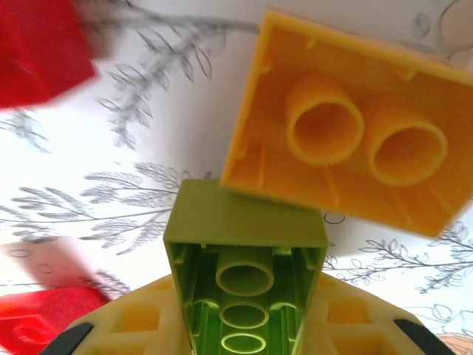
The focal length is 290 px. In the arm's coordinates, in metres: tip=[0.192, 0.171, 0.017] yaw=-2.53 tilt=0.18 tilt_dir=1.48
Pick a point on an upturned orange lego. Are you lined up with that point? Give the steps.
Upturned orange lego: at (355, 137)
Spot straight below the gripper: (242, 287)
Gap right in the picture ≈ 0.023 m
Gap up in the picture ≈ 0.057 m
Picture right, in the arm's axes = (cos(yaw), sin(yaw)) = (cos(-2.53), sin(-2.53)) = (-0.819, -0.574)
Picture up, in the arm's axes = (-sin(yaw), cos(yaw)) = (0.574, -0.819)
Move = gap right * picture right + gap up * picture up = 0.023 * (-0.819, -0.574) + 0.057 * (0.574, -0.819) = (0.014, -0.060) m
Goal = tip + move = (0.192, 0.171) + (0.014, -0.060) = (0.206, 0.111) m
Distance to move = sqrt(0.014^2 + (-0.060)^2) = 0.062 m
Lined up (within 0.02 m)? 0.062 >= 0.02, so no
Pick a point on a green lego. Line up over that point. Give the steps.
Green lego: at (247, 259)
Spot straight below the gripper: (242, 287)
Gap right in the picture ≈ 0.002 m
Gap up in the picture ≈ 0.031 m
Picture right, in the arm's axes = (cos(yaw), sin(yaw)) = (cos(-2.53), sin(-2.53)) = (-0.819, -0.574)
Picture up, in the arm's axes = (-sin(yaw), cos(yaw)) = (0.574, -0.819)
Move = gap right * picture right + gap up * picture up = 0.002 * (-0.819, -0.574) + 0.031 * (0.574, -0.819) = (0.016, -0.027) m
Goal = tip + move = (0.192, 0.171) + (0.016, -0.027) = (0.208, 0.144) m
Distance to move = sqrt(0.016^2 + (-0.027)^2) = 0.031 m
Already lined up (within 0.02 m)? 0.031 >= 0.02, so no
